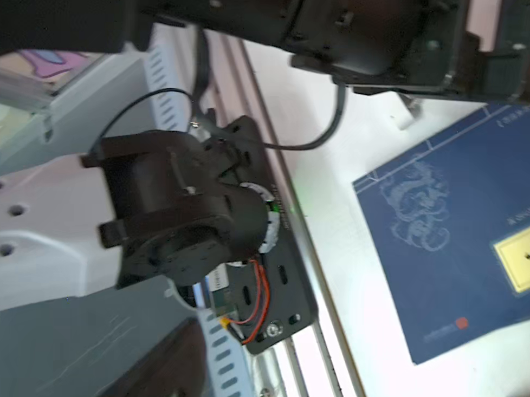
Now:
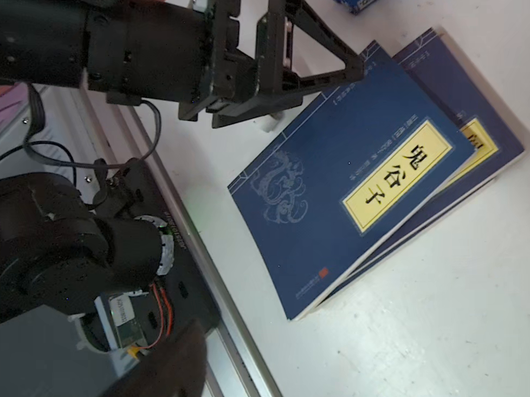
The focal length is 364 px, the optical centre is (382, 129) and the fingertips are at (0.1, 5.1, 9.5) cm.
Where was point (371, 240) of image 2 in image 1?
[528, 306]
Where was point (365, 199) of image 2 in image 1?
[525, 252]
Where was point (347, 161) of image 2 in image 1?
[507, 200]
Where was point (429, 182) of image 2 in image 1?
out of view
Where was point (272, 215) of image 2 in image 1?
[403, 233]
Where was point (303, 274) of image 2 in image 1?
[436, 317]
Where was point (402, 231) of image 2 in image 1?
out of view
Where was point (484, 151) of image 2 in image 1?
out of view
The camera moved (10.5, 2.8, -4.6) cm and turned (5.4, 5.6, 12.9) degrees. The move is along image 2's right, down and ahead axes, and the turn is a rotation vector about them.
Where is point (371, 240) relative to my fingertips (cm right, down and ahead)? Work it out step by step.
Match in image 1: (528, 306)
Lens distortion: small
Without the rotation = (528, 306) rotated by (-5.4, -5.6, -12.9) degrees = (533, 308)
Parallax in x = 533 - 371 = 162 px
Pixels from centre = 533 - 382 = 151 px
Depth = (focal length * move right - pixels from centre * move ahead) / parallax = (364 * 10.5 - 151 * (-4.6)) / 162 = (3822 - (-694.6)) / 162 = 4516.6 / 162 = 27.9 cm
Right of the camera ~ -0.8 cm
Down from the camera ~ 7.9 cm
From the fingertips = (right, down, depth) - fingertips = (-0.8, 7.9, 27.9) - (0.1, 5.1, 9.5) = (-0.9, 2.8, 18.4) cm
Between the fingers? no
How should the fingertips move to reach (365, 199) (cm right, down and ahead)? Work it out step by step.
Match in image 1: (525, 252)
Lens distortion: small
Without the rotation = (525, 252) rotated by (-5.4, -5.6, -12.9) degrees = (517, 254)
Parallax in x = 517 - 365 = 152 px
Pixels from centre = 517 - 382 = 135 px
Depth = (focal length * move right - pixels from centre * move ahead) / parallax = (364 * 10.5 - 135 * (-4.6)) / 152 = (3822 - (-621)) / 152 = 4443 / 152 = 29.2 cm
Right of the camera ~ -1.3 cm
Down from the camera ~ 5.2 cm
From the fingertips = (right, down, depth) - fingertips = (-1.3, 5.2, 29.2) - (0.1, 5.1, 9.5) = (-1.4, 0.1, 19.7) cm
Between the fingers? no
